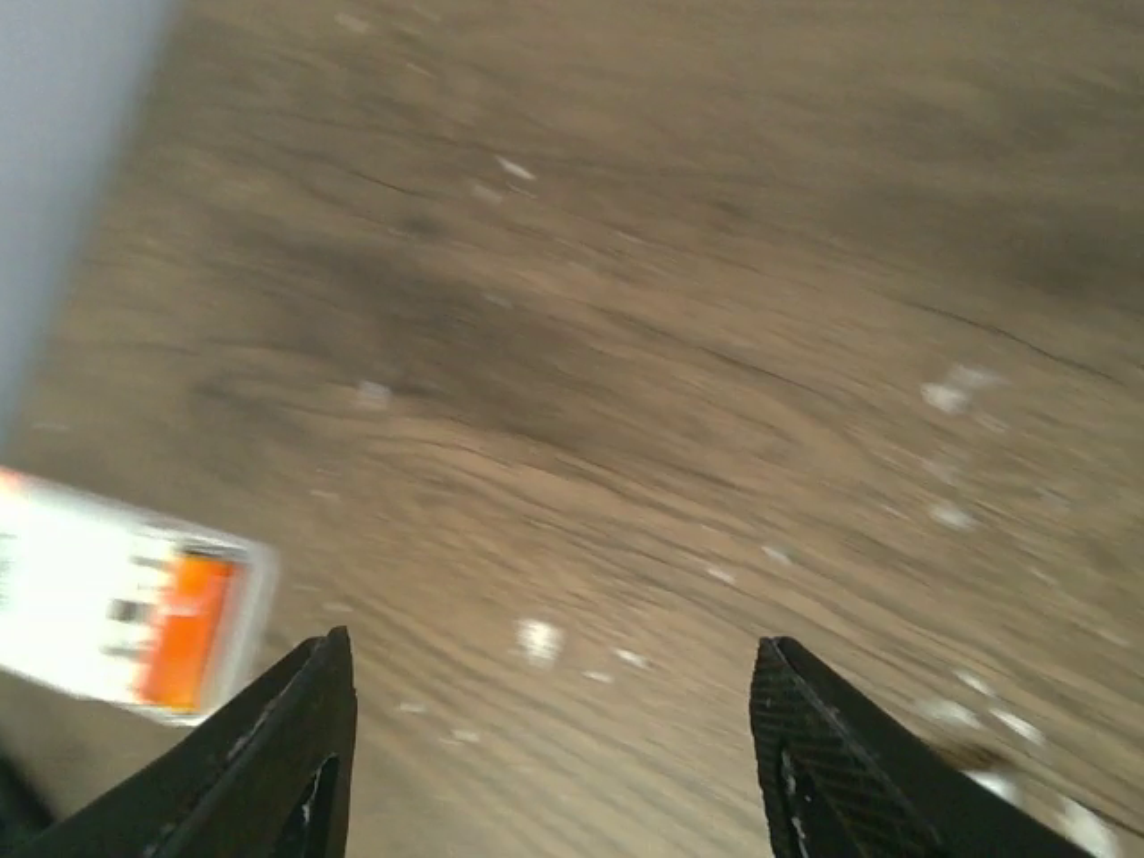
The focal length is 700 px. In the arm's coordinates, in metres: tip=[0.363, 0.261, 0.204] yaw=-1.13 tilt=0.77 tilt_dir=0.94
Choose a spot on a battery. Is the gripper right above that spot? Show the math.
Battery: at (133, 608)
Where the gripper would land: (792, 619)
Gap right in the picture: about -0.158 m
Gap up in the picture: about 0.005 m
Picture right, in the arm's axes = (cos(yaw), sin(yaw)) = (cos(-1.13), sin(-1.13)) = (0.427, -0.904)
Picture up, in the arm's axes = (-sin(yaw), cos(yaw)) = (0.904, 0.427)
Move = gap right * picture right + gap up * picture up = -0.158 * (0.427, -0.904) + 0.005 * (0.904, 0.427) = (-0.063, 0.145) m
New position = tip + move = (0.363, 0.261) + (-0.063, 0.145) = (0.300, 0.406) m
Distance to move = sqrt((-0.063)^2 + 0.145^2) = 0.158 m
Lined up (within 0.02 m)? 0.158 >= 0.02, so no
